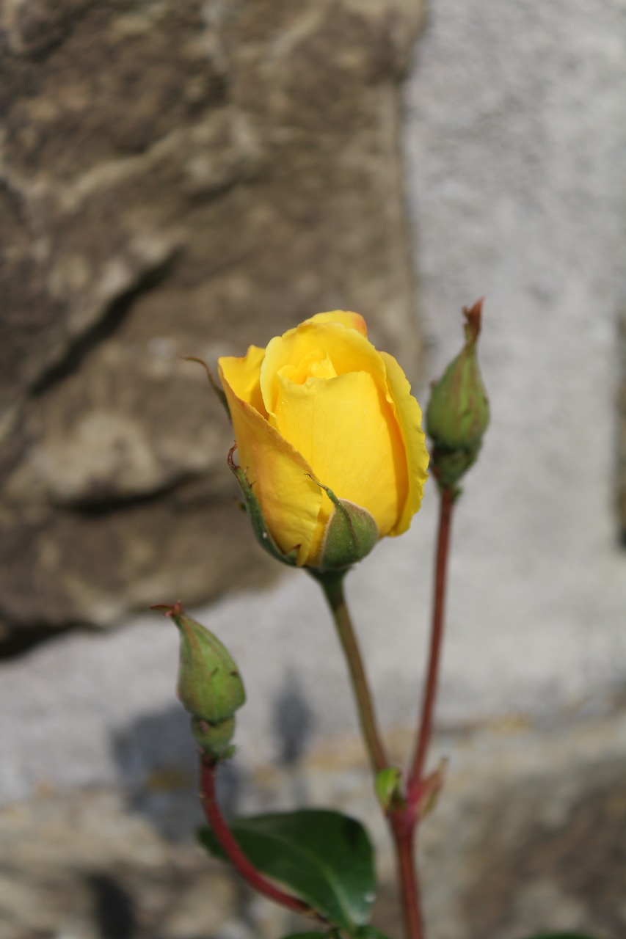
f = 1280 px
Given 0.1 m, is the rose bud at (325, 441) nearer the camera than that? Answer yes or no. no
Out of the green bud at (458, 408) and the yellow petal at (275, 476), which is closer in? It's the yellow petal.
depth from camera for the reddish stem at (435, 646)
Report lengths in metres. About 0.285 m from the camera.
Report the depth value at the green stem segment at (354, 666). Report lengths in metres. Roughly 0.264 m.
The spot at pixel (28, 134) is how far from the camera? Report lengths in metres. 0.292 m.
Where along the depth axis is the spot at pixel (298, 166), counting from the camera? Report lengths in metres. Depth: 0.327 m.
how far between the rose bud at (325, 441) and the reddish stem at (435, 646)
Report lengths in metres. 0.071 m
